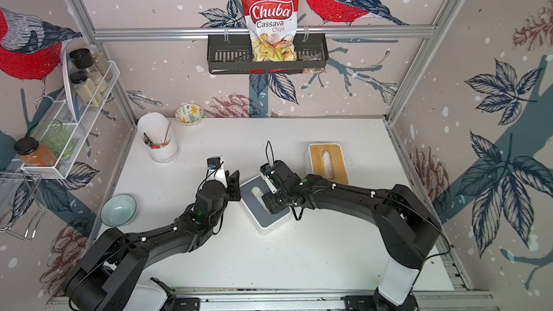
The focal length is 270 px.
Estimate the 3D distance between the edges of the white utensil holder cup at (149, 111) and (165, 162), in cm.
20.2
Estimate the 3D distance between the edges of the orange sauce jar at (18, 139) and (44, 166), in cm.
7.8
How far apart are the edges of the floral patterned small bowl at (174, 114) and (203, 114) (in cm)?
12.5
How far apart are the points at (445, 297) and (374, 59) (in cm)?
83.6
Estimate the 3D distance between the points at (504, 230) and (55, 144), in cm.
118.0
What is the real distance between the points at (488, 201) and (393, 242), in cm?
52.0
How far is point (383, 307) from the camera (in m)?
0.649
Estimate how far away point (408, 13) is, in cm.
92.2
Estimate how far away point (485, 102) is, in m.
0.772
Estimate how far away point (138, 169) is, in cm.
107.4
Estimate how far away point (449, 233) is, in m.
0.926
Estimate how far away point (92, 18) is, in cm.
90.6
